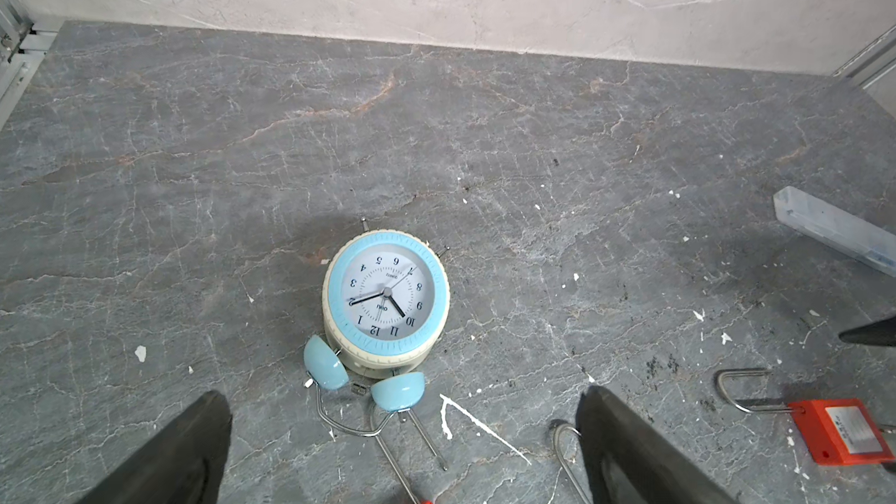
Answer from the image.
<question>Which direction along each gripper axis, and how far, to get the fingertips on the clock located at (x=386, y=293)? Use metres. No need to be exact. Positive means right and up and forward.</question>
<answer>(-0.01, -0.07, +0.13)</answer>
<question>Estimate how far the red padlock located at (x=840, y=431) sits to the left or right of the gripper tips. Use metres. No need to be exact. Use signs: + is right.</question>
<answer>+0.31</answer>
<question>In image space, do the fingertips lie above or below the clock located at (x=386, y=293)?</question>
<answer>below</answer>
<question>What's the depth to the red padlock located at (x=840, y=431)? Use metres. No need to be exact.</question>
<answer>0.27</answer>
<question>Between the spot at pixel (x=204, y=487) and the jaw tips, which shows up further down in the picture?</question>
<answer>the spot at pixel (x=204, y=487)</answer>
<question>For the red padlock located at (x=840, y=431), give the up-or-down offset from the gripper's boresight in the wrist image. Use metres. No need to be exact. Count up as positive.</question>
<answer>-0.17</answer>
